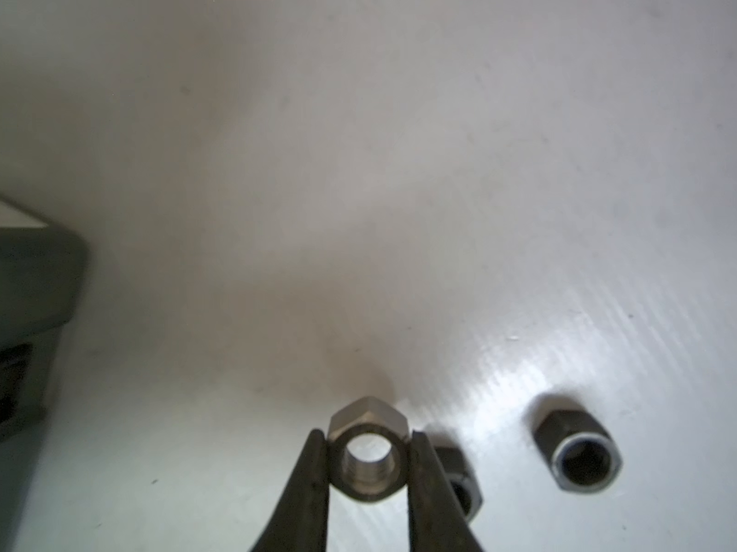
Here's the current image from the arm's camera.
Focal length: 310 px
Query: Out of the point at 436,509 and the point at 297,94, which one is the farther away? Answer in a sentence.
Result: Ranking the point at 436,509 and the point at 297,94 by depth, the farther comes out as the point at 297,94.
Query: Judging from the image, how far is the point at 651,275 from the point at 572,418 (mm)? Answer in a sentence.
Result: The actual distance between the point at 651,275 and the point at 572,418 is close to 47 mm.
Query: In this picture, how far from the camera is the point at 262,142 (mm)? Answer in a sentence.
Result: The picture puts the point at 262,142 at a depth of 97 mm.
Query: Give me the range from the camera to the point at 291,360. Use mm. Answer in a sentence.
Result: The distance from the camera to the point at 291,360 is 109 mm.
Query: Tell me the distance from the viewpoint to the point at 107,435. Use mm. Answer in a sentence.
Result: As far as I can tell, the point at 107,435 is 122 mm from the camera.
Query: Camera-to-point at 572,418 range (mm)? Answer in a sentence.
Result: The z-distance from the camera to the point at 572,418 is 96 mm.
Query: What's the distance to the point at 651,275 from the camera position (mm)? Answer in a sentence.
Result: Looking through the camera, the point at 651,275 is about 91 mm away.
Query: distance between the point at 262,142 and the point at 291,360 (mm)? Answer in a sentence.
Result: The actual distance between the point at 262,142 and the point at 291,360 is close to 69 mm.
